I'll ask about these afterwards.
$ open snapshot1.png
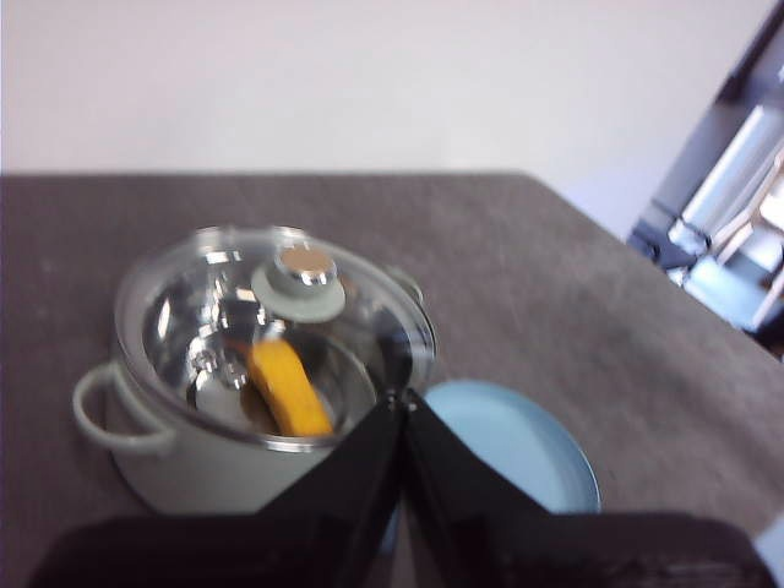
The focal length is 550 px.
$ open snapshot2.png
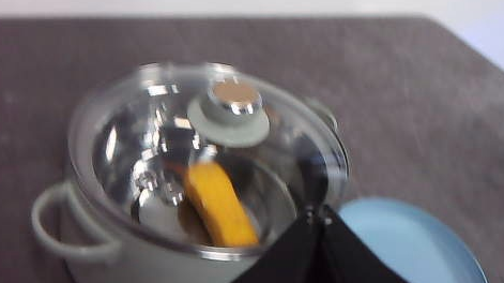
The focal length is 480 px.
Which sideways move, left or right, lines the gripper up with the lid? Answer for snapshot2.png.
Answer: Left
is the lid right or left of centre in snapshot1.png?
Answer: Left
